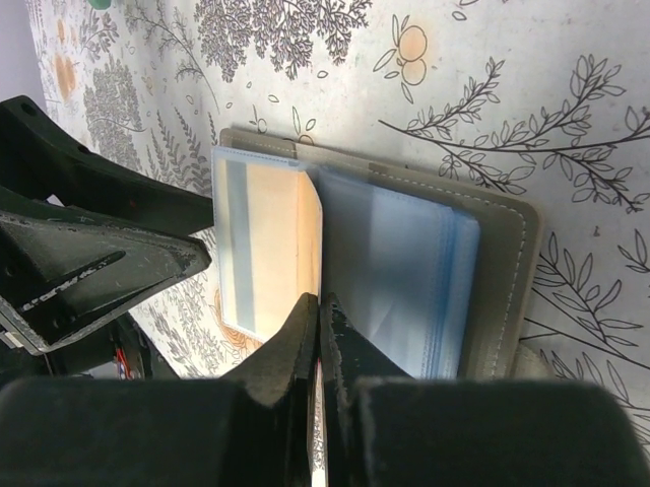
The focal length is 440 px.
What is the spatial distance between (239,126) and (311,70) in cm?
6.0

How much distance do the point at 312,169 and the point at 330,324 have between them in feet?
0.234

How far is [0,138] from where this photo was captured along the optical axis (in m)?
0.209

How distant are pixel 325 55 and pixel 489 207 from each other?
0.081m

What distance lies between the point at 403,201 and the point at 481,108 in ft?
0.109

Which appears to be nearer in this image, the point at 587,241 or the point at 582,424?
the point at 582,424

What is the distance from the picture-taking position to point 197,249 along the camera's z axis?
0.650ft

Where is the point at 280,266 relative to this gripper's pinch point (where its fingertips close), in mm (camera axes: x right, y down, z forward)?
(-17, -10, 40)

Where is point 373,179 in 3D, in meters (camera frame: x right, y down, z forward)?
(0.016, -0.022, 0.149)

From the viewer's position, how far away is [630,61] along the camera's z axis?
90 mm

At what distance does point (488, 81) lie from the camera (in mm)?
114

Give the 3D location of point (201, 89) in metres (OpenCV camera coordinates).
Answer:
(-0.065, -0.081, 0.232)

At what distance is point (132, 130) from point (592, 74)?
31.1 centimetres

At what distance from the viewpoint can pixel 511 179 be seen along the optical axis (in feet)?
0.377

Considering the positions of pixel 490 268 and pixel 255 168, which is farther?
pixel 255 168

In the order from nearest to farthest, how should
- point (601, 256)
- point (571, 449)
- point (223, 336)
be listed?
1. point (571, 449)
2. point (601, 256)
3. point (223, 336)

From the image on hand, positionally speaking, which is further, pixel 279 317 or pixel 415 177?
pixel 279 317

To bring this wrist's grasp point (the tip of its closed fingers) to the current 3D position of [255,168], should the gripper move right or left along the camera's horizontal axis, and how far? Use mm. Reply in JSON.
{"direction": "left", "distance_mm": 27}

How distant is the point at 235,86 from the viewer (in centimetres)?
20.6

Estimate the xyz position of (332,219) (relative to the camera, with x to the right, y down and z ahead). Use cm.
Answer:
(0.3, -0.8, 15.5)

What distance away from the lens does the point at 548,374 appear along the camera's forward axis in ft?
0.391

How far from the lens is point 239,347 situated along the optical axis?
268 millimetres

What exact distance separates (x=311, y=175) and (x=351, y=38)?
0.048m

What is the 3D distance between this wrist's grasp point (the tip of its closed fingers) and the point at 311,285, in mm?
22

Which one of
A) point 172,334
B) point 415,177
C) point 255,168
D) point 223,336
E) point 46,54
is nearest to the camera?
point 415,177

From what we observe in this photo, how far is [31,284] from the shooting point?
189mm

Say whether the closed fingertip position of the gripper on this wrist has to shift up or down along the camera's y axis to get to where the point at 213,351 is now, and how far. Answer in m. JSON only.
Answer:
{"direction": "down", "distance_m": 0.055}
